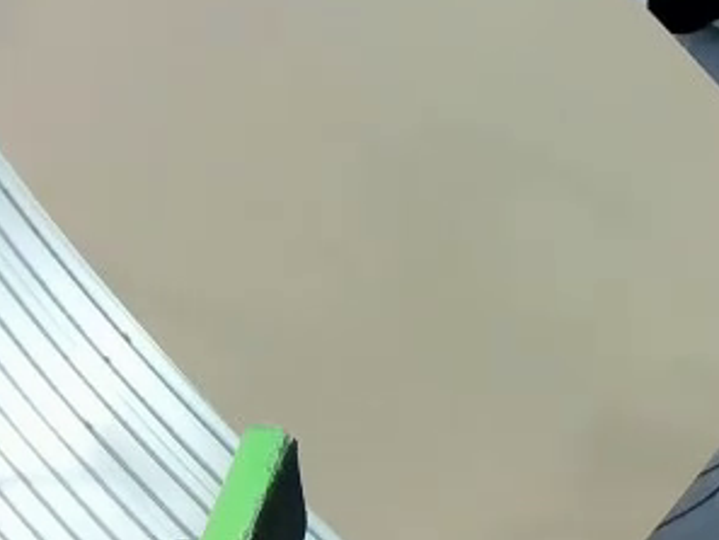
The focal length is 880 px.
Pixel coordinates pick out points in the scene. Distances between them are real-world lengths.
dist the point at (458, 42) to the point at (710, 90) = 279 mm
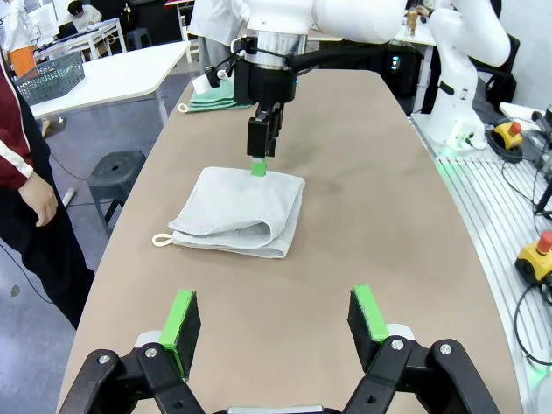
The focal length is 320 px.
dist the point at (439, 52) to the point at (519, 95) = 2135 mm
